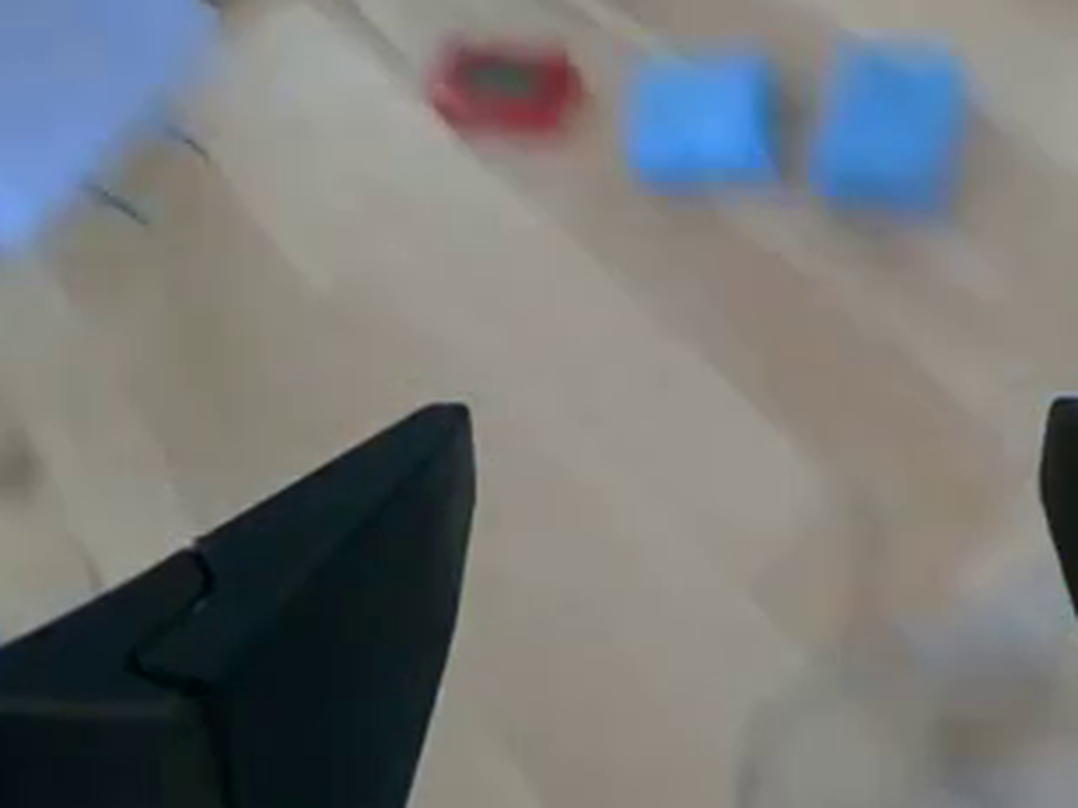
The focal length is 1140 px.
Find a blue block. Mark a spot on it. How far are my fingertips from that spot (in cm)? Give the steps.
Where the fingertips would meet: pixel (775, 452), depth ≈ 10.9 cm
Blue block: pixel (897, 106), depth ≈ 41.6 cm
Forward = object depth − fingertip depth = 41.6 − 10.9 = 30.7 cm
Right of the fingertips ≈ 7.5 cm
Down from the fingertips ≈ -7.4 cm
Total distance = √(forward² + right² + down²) = √(30.7² + 7.5² + (-7.4)²) = 32.5 cm
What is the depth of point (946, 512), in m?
0.364
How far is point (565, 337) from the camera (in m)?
0.448
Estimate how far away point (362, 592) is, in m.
0.078
